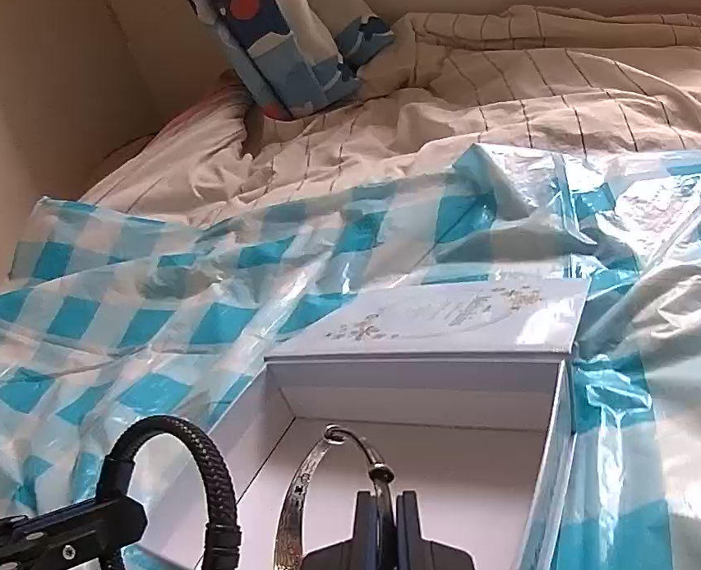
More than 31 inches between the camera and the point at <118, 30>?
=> yes
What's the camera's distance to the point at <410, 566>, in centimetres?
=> approximately 8.3 centimetres
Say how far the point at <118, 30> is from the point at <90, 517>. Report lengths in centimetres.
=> approximately 132.7 centimetres
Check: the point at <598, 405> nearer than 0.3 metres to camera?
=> yes
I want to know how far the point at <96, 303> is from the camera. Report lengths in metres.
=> approximately 0.555 metres
